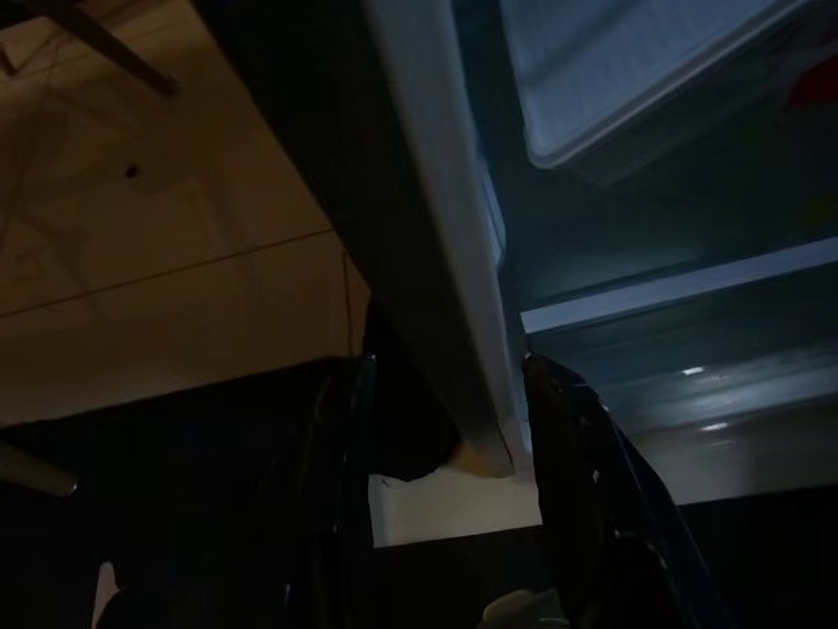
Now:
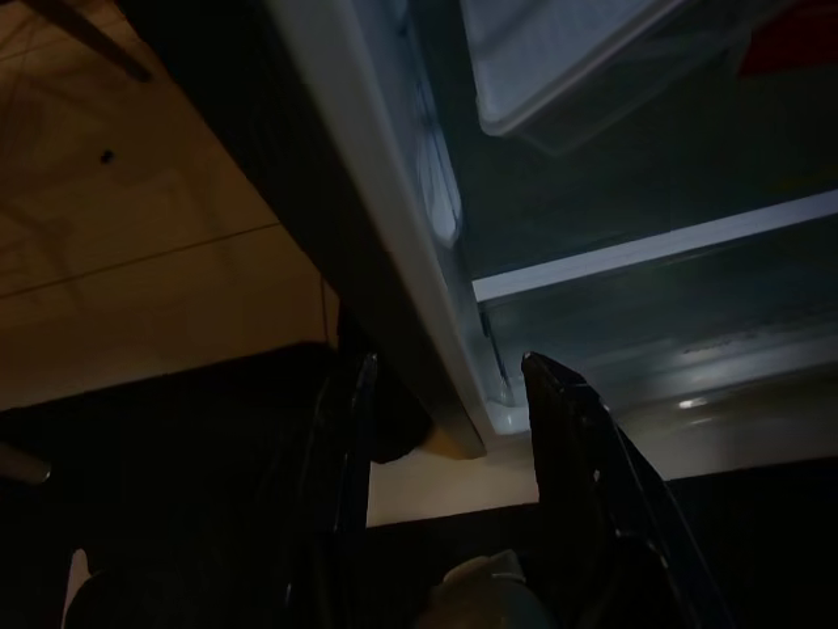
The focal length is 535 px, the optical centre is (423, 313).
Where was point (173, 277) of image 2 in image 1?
[196, 290]
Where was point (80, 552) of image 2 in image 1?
[107, 565]
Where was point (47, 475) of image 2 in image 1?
[74, 487]
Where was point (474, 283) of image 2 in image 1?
[522, 315]
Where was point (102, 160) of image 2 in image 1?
[127, 174]
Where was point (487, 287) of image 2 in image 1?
[535, 319]
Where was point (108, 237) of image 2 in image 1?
[132, 250]
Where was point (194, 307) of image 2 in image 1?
[217, 320]
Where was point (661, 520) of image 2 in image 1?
on the gripper
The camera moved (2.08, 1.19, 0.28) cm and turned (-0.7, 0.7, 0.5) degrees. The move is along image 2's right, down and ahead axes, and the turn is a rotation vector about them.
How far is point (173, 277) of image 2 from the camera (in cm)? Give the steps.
Same point in image 1: (196, 290)
Lens distortion: small
With the camera's turn undone = (196, 290) rotated by (0.7, -0.7, -0.5) degrees = (188, 285)
Parallax in x = 188 - 173 = 15 px
Pixels from centre = 188 - 423 = -235 px
Depth = (focal length × move right - pixels from centre × move ahead) / parallax = (535 × 2.08 - (-235) × 0.28) / 15 = (1112.8 - (-65.8)) / 15 = 1178.6 / 15 = 78.6 cm
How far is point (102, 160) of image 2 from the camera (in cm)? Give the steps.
Same point in image 1: (127, 174)
Lens distortion: small
With the camera's turn undone = (127, 174) rotated by (0.7, -0.7, -0.5) degrees = (116, 169)
Parallax in x = 116 - 102 = 14 px
Pixels from centre = 116 - 423 = -307 px
Depth = (focal length × move right - pixels from centre × move ahead) / parallax = (535 × 2.08 - (-307) × 0.28) / 14 = (1112.8 - (-85.96)) / 14 = 1198.76 / 14 = 85.6 cm
